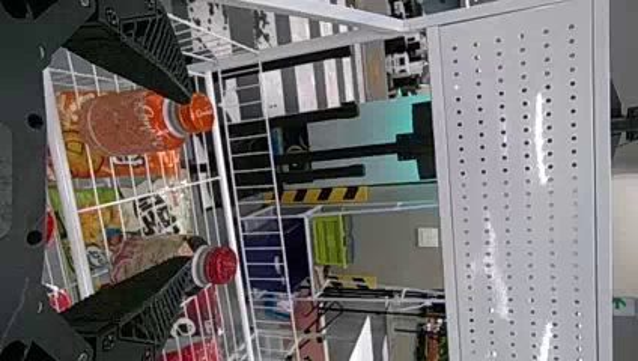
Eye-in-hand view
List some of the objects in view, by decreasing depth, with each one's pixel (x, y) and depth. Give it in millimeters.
- green plastic crate: [328, 232], 1966 mm
- red snack package: [203, 307], 597 mm
- white perforated metal panel: [515, 94], 397 mm
- bottle with red cap: [131, 122], 299 mm

